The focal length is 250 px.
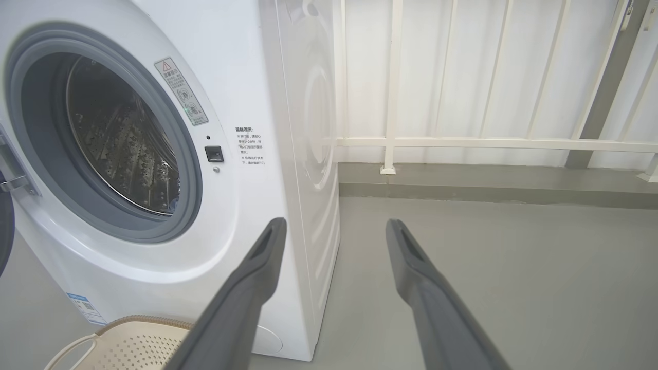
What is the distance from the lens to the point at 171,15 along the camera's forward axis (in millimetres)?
243

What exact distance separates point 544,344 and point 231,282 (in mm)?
712

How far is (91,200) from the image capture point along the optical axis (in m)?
0.438

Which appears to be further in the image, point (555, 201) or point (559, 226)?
point (555, 201)

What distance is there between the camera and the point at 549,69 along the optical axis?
871 millimetres

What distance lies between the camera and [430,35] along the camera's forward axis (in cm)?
92.4

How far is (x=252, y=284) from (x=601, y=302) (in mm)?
876

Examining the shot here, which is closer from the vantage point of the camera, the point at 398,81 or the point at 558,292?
the point at 558,292

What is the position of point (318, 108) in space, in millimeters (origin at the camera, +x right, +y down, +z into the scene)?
(-17, -138, 463)

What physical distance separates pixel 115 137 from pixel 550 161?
1540mm

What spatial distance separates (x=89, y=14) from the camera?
0.878 feet

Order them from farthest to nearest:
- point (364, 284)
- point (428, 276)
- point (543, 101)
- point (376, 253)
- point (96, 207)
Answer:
point (543, 101) → point (376, 253) → point (364, 284) → point (96, 207) → point (428, 276)

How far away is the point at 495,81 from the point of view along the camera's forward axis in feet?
3.082

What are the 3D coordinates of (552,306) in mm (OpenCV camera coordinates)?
(534, 291, 578)

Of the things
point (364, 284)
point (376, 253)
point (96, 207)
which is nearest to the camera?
point (96, 207)

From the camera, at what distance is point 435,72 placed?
38.43 inches

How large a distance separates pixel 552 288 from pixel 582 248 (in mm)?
233

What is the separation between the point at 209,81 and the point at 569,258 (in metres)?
0.984

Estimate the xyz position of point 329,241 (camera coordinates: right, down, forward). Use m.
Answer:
(0.003, 0.146, 0.636)

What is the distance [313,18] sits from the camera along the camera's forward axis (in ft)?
1.274

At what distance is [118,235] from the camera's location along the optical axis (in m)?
0.434

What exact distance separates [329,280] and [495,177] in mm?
845

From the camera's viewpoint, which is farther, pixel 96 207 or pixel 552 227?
pixel 552 227
